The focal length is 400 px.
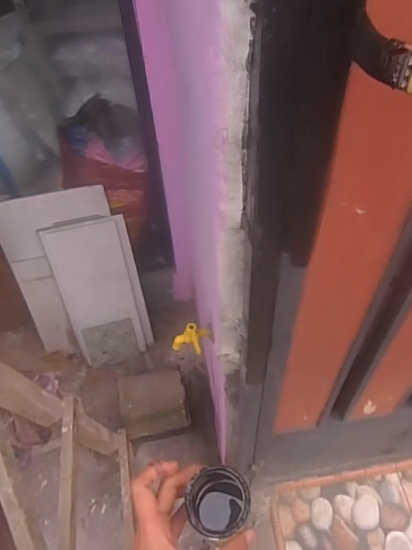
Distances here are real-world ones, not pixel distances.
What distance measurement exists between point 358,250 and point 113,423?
1420 millimetres

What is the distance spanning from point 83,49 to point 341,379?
1842 mm

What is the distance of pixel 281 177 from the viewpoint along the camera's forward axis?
1.203ft

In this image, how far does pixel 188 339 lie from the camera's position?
853mm

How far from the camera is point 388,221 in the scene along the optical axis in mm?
431

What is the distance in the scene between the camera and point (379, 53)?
0.249 metres

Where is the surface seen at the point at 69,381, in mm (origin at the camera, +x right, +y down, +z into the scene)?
(-580, 452, 1713)

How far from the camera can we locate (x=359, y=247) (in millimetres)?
458

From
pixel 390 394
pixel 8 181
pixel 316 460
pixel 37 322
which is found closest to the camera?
pixel 390 394

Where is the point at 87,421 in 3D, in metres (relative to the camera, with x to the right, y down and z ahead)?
(-0.335, 0.416, 1.145)

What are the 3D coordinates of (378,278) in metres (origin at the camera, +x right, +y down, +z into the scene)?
(0.217, 0.004, 0.507)

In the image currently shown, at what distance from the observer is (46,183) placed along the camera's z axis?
6.527 ft

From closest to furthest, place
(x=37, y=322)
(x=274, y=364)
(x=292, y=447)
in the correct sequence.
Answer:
(x=274, y=364), (x=292, y=447), (x=37, y=322)

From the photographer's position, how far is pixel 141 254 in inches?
69.10

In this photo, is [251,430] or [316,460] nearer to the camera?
[251,430]

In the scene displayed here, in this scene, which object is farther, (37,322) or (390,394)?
(37,322)

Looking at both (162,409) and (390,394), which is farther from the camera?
(162,409)

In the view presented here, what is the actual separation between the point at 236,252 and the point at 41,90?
1743 mm

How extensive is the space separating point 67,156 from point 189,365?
3.097 ft

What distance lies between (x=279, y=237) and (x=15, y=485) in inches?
25.74

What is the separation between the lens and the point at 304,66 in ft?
0.955

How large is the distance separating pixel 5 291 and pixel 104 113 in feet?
4.399

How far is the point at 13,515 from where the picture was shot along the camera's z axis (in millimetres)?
699
